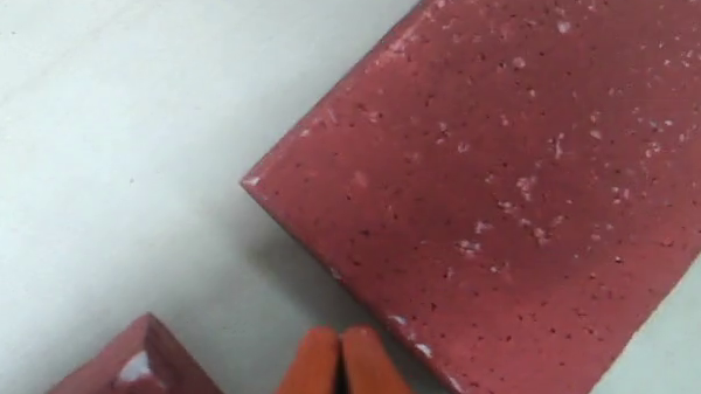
The speckled brick at pixel [497, 181] lies ahead of the gripper tips, along the gripper axis, by 5.4 cm.
On the wrist cam picture, the speckled brick at pixel [497, 181] is away from where the fingers aim, vertically, by 2.5 cm up.
To be in line with the speckled brick at pixel [497, 181], the fingertips should slide 4.4 cm to the right.
